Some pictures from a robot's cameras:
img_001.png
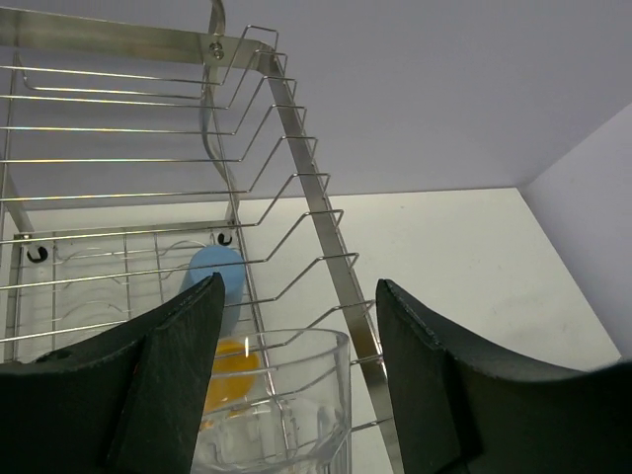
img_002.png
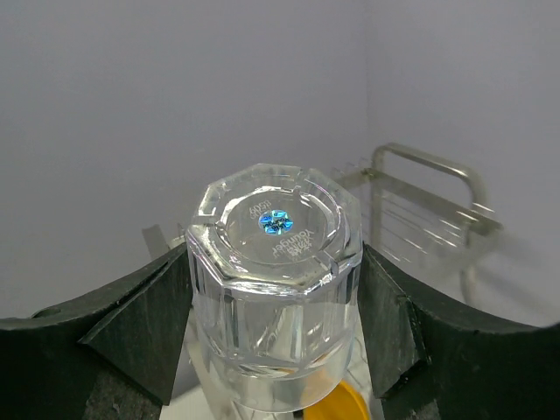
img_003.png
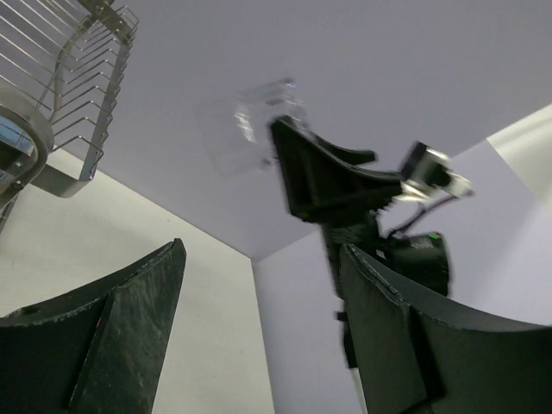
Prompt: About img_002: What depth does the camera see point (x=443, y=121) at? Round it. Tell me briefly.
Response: 54 centimetres from the camera.

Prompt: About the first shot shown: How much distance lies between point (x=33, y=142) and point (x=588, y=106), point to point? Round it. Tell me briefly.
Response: About 95 centimetres, straight-line.

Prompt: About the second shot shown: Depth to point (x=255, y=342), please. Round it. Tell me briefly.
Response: Close to 11 centimetres.

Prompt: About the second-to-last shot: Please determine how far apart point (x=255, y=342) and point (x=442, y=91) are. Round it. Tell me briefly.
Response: Somewhere around 52 centimetres.

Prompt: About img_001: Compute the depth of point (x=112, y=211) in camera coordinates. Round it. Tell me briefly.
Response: About 60 centimetres.

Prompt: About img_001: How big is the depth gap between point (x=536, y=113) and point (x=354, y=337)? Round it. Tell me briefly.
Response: by 50 centimetres

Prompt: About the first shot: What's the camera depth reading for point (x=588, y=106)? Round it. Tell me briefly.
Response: 77 centimetres from the camera.

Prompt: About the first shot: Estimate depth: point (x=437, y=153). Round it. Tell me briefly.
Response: It's about 75 centimetres away.

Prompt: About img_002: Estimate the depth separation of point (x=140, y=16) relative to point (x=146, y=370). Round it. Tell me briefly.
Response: It's 33 centimetres farther away.

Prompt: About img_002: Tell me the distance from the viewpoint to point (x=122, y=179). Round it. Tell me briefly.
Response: Roughly 49 centimetres.

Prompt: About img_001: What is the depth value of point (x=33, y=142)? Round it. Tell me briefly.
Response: It's roughly 46 centimetres from the lens.

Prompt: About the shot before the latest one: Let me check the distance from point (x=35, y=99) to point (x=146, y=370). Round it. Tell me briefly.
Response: About 44 centimetres.

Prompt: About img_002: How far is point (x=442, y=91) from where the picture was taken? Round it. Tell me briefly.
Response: That's 52 centimetres.

